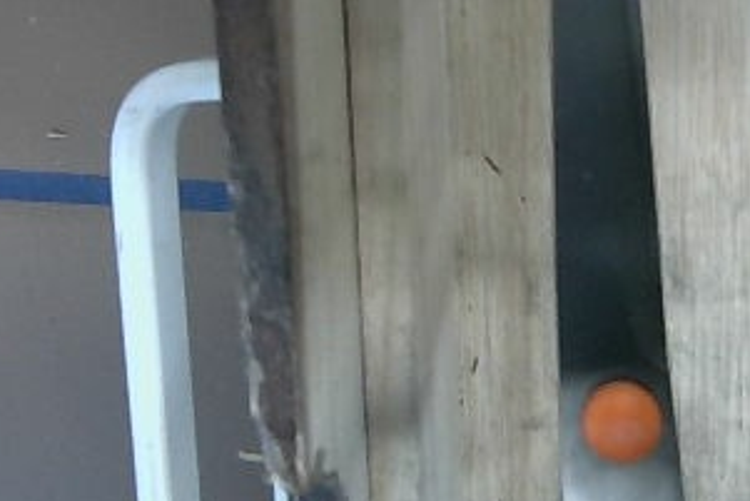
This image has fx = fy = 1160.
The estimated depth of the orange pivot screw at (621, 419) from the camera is 14.6cm.
